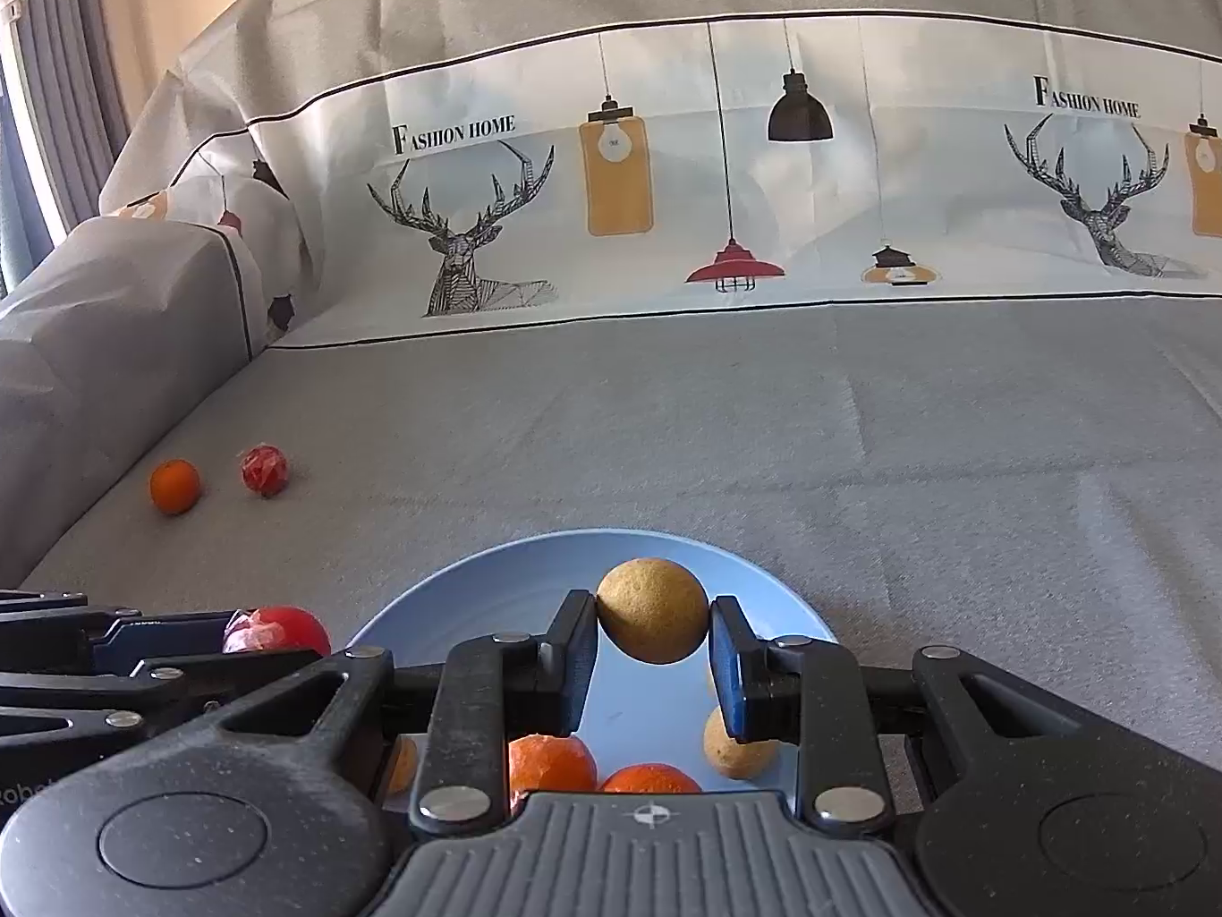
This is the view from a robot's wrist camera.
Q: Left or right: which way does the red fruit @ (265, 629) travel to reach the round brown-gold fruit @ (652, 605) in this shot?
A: right
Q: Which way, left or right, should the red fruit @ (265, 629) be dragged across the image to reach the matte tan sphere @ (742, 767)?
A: right
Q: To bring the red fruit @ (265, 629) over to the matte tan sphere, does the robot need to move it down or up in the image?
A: down
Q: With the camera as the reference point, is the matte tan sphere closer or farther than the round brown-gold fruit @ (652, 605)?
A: farther
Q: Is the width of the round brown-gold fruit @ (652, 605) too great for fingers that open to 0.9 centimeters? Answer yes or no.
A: yes
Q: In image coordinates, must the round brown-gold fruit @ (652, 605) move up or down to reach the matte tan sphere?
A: down
